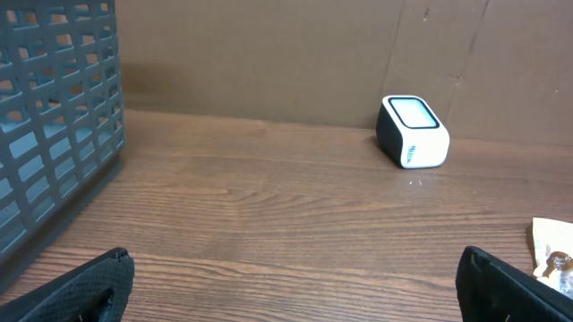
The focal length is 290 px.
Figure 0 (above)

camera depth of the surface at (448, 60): 21.6 inches
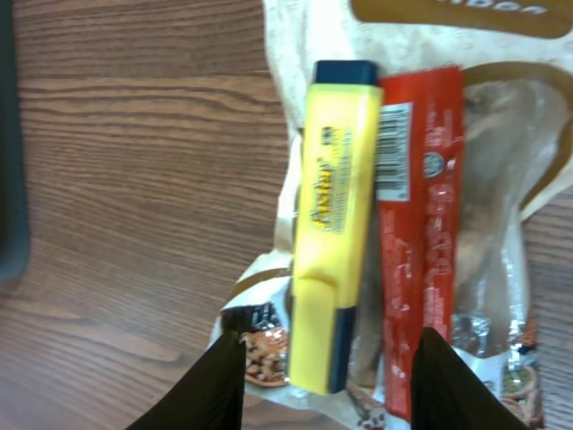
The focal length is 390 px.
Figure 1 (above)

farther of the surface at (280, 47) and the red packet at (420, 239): the surface at (280, 47)
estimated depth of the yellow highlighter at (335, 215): 5.2 inches
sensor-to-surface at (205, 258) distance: 8.8 inches
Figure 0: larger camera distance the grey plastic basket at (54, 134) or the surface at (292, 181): the surface at (292, 181)
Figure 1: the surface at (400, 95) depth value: 4.9 inches
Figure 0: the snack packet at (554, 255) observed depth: 12.6 inches
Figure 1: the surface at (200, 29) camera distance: 8.1 inches
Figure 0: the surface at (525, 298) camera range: 2.7 inches
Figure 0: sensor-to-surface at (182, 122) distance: 23.2 inches
